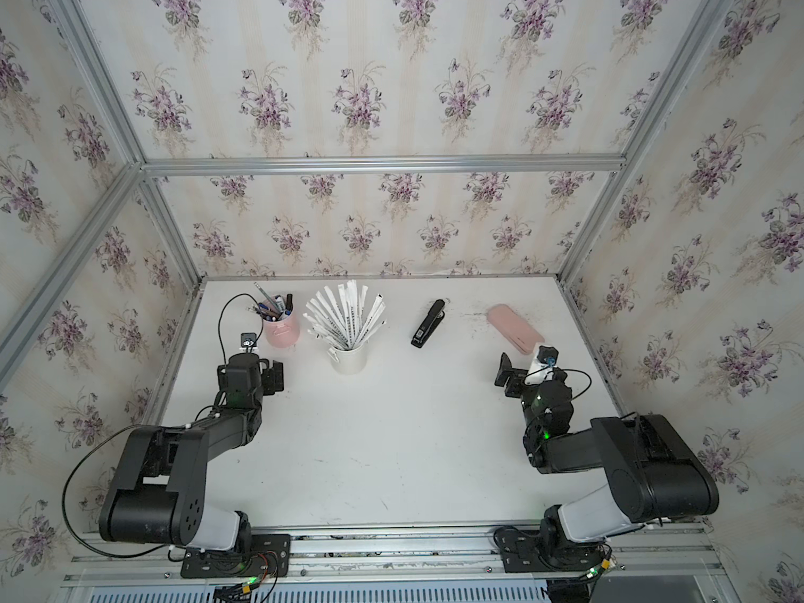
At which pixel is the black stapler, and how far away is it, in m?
(419, 339), 1.056 m
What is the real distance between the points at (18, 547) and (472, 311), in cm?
109.8
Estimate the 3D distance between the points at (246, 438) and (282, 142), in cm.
69.4
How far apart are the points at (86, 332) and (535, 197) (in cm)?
114.1
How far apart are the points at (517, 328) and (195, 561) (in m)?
0.941
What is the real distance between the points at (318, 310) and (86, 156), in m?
0.574
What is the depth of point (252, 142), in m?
0.942
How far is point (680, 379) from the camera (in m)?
0.849
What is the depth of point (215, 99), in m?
0.874
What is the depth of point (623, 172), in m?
0.976
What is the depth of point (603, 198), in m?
1.045
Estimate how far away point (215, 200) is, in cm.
105.4
